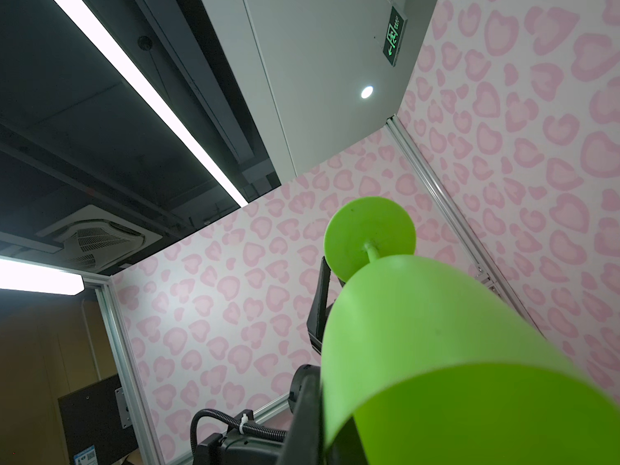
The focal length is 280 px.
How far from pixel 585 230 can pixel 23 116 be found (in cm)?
317.6

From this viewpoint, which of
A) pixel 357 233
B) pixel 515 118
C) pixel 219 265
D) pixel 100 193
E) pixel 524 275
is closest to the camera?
pixel 357 233

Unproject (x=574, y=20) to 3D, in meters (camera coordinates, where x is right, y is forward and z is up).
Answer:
(0.380, 0.385, 0.284)

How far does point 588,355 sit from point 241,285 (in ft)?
2.901

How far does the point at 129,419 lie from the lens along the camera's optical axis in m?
0.863

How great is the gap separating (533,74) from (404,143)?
0.431m

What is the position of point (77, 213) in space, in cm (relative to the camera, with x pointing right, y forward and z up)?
(-181.8, 223.9, 13.9)

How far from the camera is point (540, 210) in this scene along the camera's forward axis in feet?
1.836

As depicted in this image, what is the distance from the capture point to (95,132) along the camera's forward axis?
2478mm

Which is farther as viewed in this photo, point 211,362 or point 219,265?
point 219,265

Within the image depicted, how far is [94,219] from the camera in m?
2.379

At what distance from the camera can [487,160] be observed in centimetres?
64.1

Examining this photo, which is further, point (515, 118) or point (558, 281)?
point (558, 281)

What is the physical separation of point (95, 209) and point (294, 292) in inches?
88.91

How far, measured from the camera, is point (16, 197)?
2208mm

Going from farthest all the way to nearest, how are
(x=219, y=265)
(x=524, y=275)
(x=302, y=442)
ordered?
(x=219, y=265) > (x=524, y=275) > (x=302, y=442)

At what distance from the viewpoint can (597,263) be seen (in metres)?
0.492

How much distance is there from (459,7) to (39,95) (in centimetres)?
274.0

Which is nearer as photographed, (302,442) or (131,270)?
(302,442)

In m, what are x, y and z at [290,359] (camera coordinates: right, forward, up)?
(-0.055, 0.791, -0.340)

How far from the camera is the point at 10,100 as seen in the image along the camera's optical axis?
2002mm

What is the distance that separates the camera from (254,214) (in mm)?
916

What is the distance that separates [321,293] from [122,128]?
3007 millimetres
